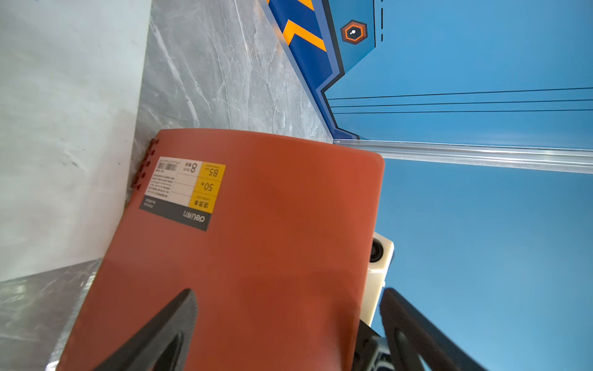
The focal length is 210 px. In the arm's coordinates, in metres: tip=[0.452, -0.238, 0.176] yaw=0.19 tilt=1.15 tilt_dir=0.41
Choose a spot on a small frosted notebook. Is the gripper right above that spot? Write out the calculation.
Small frosted notebook: pixel (248, 222)
Spot straight below the gripper: (104, 229)
Error right in the image ≈ 0.026 m
Error up in the image ≈ 0.017 m
Image right, in the arm's axes = (cos(yaw), sin(yaw)) = (cos(0.19), sin(0.19)) = (0.982, 0.189)
Image up, in the arm's axes = (-sin(yaw), cos(yaw)) = (-0.189, 0.982)
Move = error right × image right + error up × image up = 0.026 × (0.982, 0.189) + 0.017 × (-0.189, 0.982) = (0.022, 0.022) m
New position = tip + move = (0.452, -0.238) + (0.022, 0.022) = (0.474, -0.216) m
Distance to move = √(0.022² + 0.022²) = 0.031 m
Lined up (within 0.02 m)? 0.031 ≥ 0.02, so no
